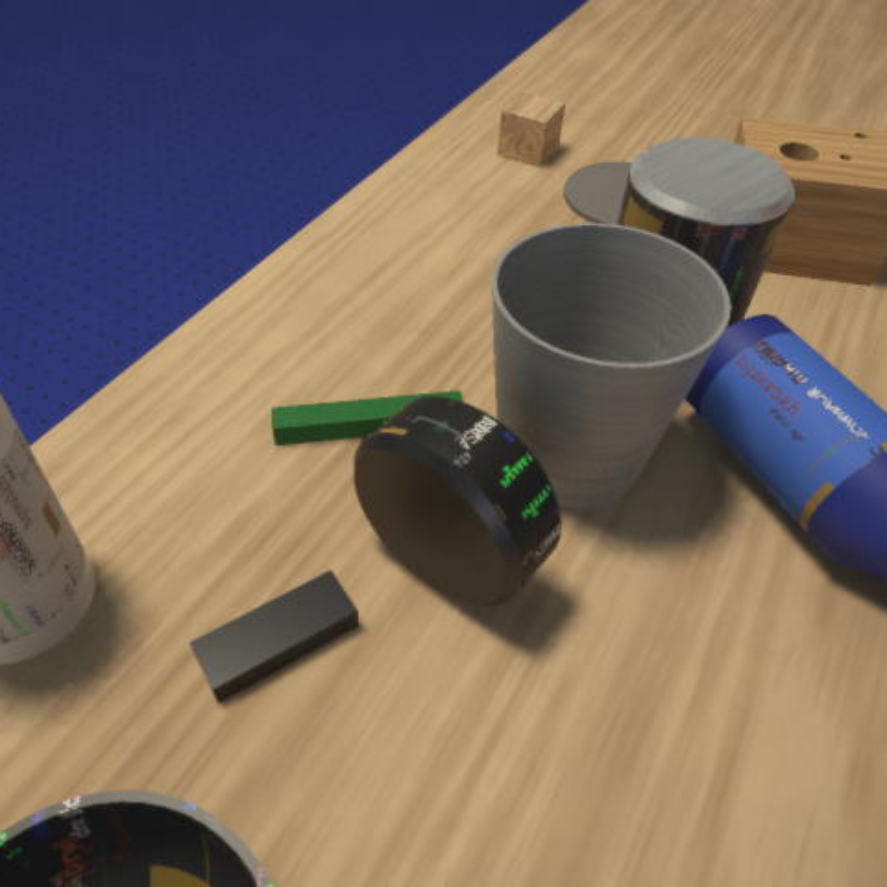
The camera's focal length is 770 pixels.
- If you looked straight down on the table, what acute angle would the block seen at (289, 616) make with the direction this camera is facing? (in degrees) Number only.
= 53
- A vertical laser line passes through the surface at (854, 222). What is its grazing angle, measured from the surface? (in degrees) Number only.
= 0
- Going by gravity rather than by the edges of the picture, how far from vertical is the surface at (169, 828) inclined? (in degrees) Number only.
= 13
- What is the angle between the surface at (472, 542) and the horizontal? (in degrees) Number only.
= 90
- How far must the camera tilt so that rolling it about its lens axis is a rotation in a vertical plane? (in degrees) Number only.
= 48
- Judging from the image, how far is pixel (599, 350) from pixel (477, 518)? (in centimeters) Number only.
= 15.0
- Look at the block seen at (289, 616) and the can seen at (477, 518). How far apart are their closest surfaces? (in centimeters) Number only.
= 2.5
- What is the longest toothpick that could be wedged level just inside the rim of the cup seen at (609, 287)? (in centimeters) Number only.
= 9.0
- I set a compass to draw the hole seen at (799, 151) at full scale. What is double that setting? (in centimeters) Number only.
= 2.3
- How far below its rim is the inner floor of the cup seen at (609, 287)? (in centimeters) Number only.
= 9.8
